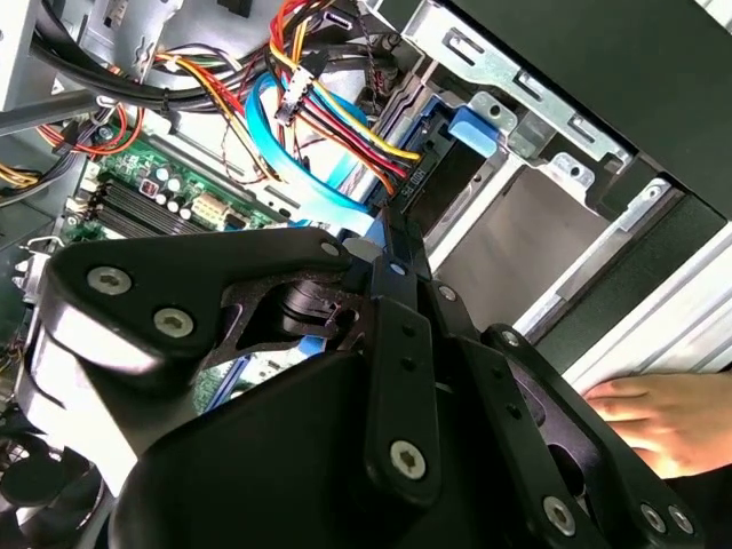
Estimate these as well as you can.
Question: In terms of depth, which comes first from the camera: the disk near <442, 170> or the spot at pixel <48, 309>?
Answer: I'd say the spot at pixel <48, 309>.

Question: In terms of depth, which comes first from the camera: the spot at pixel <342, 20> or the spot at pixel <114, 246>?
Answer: I'd say the spot at pixel <114, 246>.

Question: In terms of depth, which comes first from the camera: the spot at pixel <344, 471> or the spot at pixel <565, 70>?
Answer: I'd say the spot at pixel <344, 471>.

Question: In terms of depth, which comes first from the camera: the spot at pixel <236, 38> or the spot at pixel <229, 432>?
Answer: I'd say the spot at pixel <229, 432>.

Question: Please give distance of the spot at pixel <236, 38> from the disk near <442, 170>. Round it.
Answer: Around 0.19 m, point to point.

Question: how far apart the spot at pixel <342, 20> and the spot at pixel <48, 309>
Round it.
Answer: About 0.19 m.

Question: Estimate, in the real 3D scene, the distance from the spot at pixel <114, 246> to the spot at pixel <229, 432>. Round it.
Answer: The distance is about 0.04 m.

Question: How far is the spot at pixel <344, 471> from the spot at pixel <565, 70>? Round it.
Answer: Around 0.12 m.

